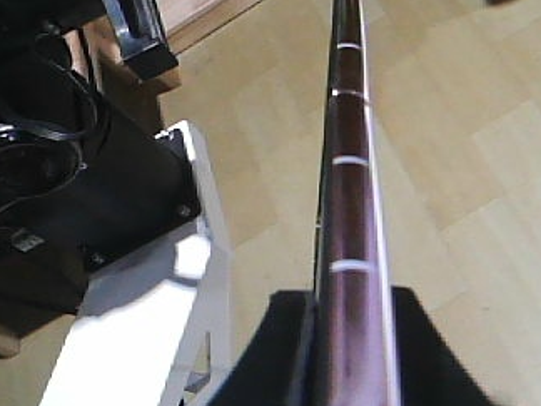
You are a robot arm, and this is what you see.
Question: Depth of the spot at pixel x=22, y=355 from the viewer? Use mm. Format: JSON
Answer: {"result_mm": 1678}

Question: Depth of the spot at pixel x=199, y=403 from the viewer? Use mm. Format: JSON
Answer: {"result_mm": 453}

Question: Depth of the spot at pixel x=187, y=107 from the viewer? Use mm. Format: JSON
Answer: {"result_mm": 1765}

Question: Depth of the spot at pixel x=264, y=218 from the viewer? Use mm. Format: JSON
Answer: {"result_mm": 1538}

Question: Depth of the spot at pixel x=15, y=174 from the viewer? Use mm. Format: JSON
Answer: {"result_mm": 457}

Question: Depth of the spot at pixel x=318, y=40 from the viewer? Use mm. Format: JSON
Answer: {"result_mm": 1677}

